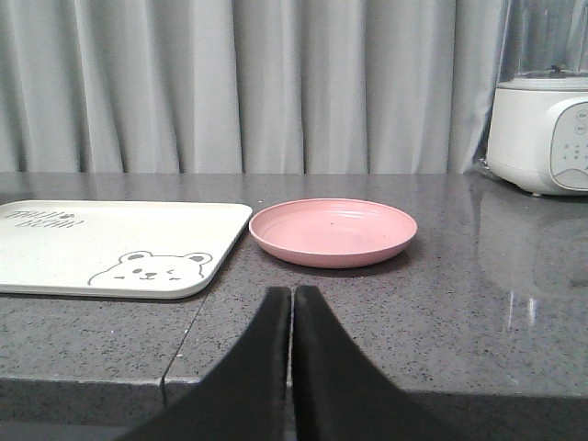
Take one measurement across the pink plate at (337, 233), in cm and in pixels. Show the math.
Real size ≈ 18.9 cm
Edge pixels: (252, 233), (414, 233)
Apparent size = 414 - 252 = 162 px
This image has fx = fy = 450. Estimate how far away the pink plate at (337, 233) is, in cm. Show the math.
Depth = focal length × real size / apparent size = 450 × 18.9 / 162 = 52.5 cm
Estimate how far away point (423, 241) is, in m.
0.561
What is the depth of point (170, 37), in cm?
88.0
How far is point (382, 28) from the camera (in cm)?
85.8
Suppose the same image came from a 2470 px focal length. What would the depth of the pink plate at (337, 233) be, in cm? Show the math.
Depth = focal length × real size / apparent size = 2470 × 18.9 / 162 = 288.2 cm
